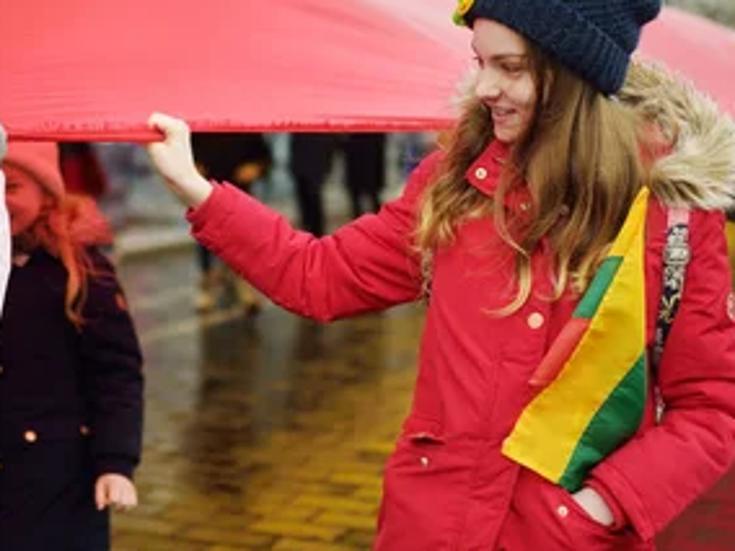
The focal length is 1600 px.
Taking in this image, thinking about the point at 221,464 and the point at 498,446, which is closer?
the point at 498,446

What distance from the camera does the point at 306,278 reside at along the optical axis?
304cm

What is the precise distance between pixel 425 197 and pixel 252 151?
31.1ft

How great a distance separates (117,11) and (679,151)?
1.03 metres

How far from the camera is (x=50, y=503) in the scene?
3.76 m

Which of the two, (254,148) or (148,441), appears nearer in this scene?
(148,441)

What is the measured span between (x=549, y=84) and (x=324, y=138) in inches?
422

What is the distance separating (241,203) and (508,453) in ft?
2.32

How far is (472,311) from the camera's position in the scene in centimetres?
285

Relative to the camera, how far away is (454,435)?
2.82m

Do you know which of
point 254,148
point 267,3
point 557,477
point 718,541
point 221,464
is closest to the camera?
point 557,477

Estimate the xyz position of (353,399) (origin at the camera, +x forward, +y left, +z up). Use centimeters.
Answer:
(905, 8, -70)

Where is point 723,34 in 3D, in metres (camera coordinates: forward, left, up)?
(8.02, -1.76, 1.19)

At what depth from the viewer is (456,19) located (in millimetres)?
2889

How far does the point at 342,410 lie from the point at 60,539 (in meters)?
5.02

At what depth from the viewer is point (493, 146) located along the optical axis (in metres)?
2.94

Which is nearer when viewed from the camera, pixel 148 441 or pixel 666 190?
pixel 666 190

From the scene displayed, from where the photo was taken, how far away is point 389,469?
2940mm

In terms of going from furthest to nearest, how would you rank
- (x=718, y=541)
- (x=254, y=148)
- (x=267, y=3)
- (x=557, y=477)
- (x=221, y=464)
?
(x=254, y=148) > (x=221, y=464) > (x=718, y=541) > (x=267, y=3) > (x=557, y=477)

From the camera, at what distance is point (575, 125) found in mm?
2803

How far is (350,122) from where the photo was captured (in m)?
3.12

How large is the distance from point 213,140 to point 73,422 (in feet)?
26.4

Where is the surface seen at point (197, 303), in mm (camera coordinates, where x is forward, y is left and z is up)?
(12625, 1342, -227)
